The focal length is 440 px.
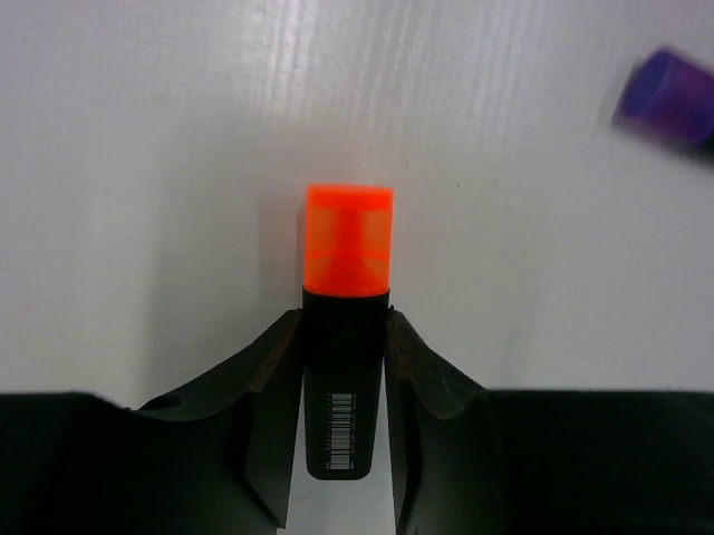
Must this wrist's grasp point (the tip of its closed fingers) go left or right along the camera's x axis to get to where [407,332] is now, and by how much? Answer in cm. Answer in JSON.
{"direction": "right", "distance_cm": 2.0}

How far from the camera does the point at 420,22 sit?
0.496 ft

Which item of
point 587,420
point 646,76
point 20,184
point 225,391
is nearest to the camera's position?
point 587,420

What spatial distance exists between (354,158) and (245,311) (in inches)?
2.76

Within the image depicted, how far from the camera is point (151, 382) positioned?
16.6 cm

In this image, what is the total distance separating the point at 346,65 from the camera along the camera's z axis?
150 mm

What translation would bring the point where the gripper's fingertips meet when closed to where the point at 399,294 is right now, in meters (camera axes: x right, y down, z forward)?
(0.022, -0.008, 0.027)

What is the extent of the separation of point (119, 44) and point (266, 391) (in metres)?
0.12

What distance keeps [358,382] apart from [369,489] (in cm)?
8.5

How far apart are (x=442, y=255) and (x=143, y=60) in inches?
4.91

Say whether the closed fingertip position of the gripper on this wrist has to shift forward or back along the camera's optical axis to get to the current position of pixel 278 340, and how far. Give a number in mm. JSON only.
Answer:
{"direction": "back", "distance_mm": 36}

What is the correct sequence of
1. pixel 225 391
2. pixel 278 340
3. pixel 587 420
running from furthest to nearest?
pixel 278 340, pixel 225 391, pixel 587 420

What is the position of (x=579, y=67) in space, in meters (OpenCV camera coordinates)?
(0.084, -0.077, 0.166)

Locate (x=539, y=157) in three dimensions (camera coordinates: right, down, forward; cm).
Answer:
(7.1, -4.4, 17.2)

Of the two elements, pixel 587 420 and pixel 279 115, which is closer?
pixel 587 420

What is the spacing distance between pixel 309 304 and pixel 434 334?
68mm

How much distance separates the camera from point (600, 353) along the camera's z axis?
203 millimetres

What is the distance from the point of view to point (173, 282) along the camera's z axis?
0.518 feet

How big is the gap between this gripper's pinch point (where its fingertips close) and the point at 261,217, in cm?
4.8

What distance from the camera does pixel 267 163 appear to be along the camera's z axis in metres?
0.15

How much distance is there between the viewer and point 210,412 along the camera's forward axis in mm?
64

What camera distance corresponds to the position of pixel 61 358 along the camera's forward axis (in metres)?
0.16

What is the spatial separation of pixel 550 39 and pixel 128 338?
0.629ft

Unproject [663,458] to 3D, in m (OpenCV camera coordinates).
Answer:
(0.021, 0.014, 0.031)

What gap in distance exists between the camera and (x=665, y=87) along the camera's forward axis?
16.1 centimetres

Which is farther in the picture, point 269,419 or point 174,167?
point 174,167
